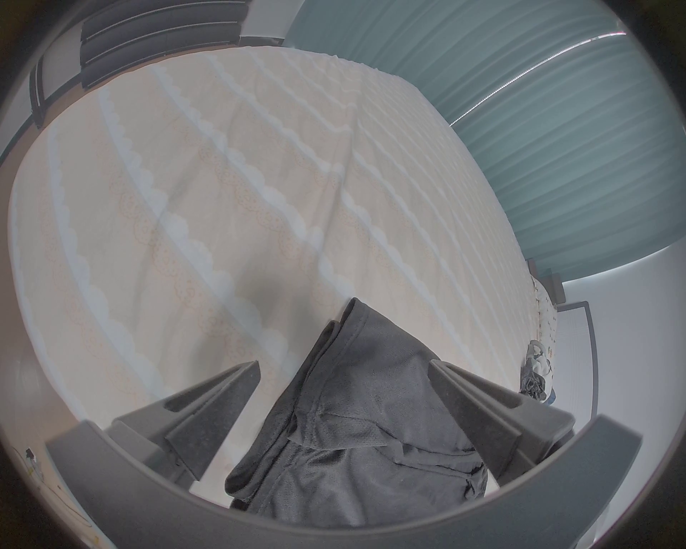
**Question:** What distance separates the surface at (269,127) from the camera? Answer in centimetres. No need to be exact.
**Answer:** 17

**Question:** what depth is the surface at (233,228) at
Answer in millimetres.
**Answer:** 125

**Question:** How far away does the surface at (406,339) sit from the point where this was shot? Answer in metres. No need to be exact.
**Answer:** 0.18

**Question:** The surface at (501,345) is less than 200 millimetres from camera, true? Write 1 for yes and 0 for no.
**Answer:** 0

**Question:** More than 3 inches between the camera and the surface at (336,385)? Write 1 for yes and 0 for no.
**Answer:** 1

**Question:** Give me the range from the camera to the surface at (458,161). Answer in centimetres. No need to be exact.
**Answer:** 53

